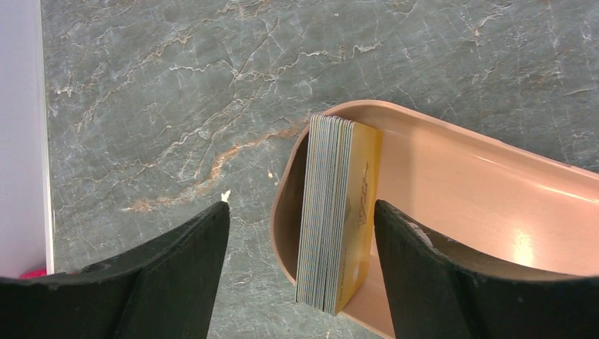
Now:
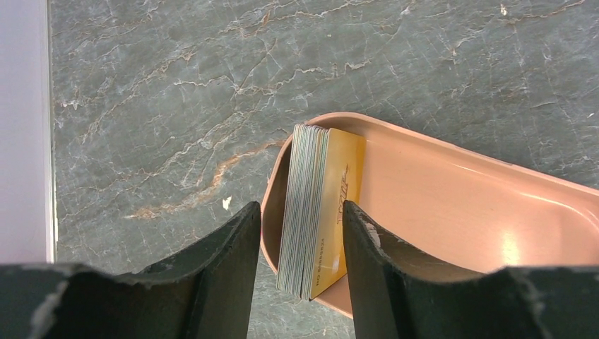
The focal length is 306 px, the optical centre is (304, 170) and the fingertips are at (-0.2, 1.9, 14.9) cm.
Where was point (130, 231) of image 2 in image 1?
[127, 224]
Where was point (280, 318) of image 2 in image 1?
[281, 318]
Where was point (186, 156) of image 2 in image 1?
[183, 146]
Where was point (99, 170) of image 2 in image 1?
[94, 160]
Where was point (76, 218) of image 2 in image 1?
[73, 210]
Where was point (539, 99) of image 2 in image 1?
[574, 86]
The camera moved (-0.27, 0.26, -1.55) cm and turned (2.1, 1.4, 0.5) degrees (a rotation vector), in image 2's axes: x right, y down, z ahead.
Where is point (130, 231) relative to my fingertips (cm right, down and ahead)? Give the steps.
Match in image 1: (127, 224)
Lens distortion: small
Corrected for the turn = (127, 224) rotated by (-2.1, -1.4, -0.5) degrees = (116, 238)
Disparity in x = 116 - 130 = -14 px
Pixels from centre = 116 - 304 = -188 px
Depth = (focal length × move right - pixels from centre × move ahead) / disparity = (306 × (-0.27) - (-188) × (-1.55)) / (-14) = (-82.62 - 291.4) / (-14) = -374.02 / (-14) = 26.7 cm
Right of the camera = (x - centre x) × depth / focal length = (130 - 304) × 26.7 / 306 = -15.2 cm
Down from the camera = (y - centre y) × depth / focal length = (231 - 170) × 26.7 / 306 = 5.3 cm
Offset = (right, down, depth) - fingertips = (-15.2, 5.3, 26.7) - (-0.2, 1.9, 14.9) = (-15.0, 3.4, 11.8) cm
Is that point where the fingertips would close? no
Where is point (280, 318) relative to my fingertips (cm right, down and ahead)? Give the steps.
Match in image 1: (281, 318)
Lens distortion: small
Corrected for the turn = (281, 318) rotated by (-2.1, -1.4, -0.5) degrees = (274, 333)
Disparity in y = 333 - 318 = 15 px
Pixels from centre = 333 - 170 = 163 px
Depth = (focal length × move down - pixels from centre × move ahead) / disparity = (306 × 0.26 - 163 × (-1.55)) / 15 = (79.56 - (-252.65)) / 15 = 332.21 / 15 = 22.1 cm
Right of the camera = (x - centre x) × depth / focal length = (280 - 304) × 22.1 / 306 = -1.7 cm
Down from the camera = (y - centre y) × depth / focal length = (318 - 170) × 22.1 / 306 = 10.7 cm
Offset = (right, down, depth) - fingertips = (-1.7, 10.7, 22.1) - (-0.2, 1.9, 14.9) = (-1.5, 8.8, 7.2) cm
Is that point where the fingertips would close? no
